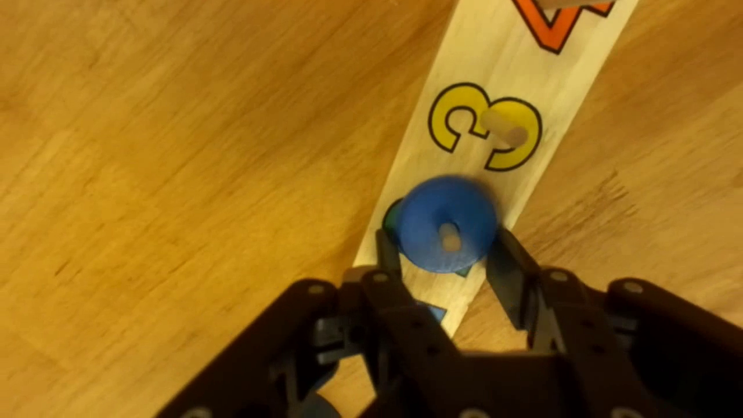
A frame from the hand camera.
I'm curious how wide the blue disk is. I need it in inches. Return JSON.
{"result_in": 1.6}

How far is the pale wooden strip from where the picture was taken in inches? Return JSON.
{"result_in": 6.1}

